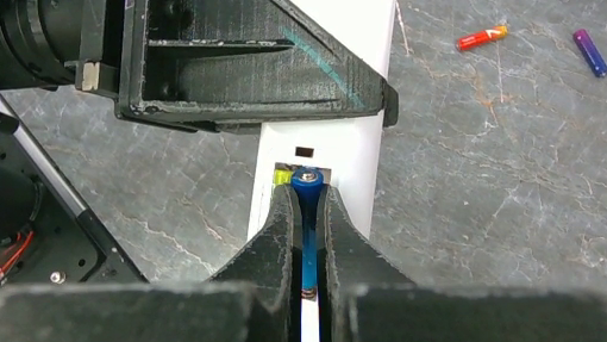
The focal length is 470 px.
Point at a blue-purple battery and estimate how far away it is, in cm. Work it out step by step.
Location: (582, 38)
Endpoints: (577, 30), (604, 75)
Apparent size = √((604 - 577)² + (75 - 30)²) = 52 px
Actual size ≈ 4.4 cm
Depth = focal length · actual size / apparent size = 470 · 4.4 / 52 = 39.8 cm
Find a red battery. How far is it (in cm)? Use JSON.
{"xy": [487, 36], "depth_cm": 40.0}
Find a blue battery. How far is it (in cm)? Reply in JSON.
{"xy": [307, 181], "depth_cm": 14.0}
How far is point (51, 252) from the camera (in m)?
0.386
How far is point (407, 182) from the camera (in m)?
0.372
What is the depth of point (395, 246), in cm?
35.6
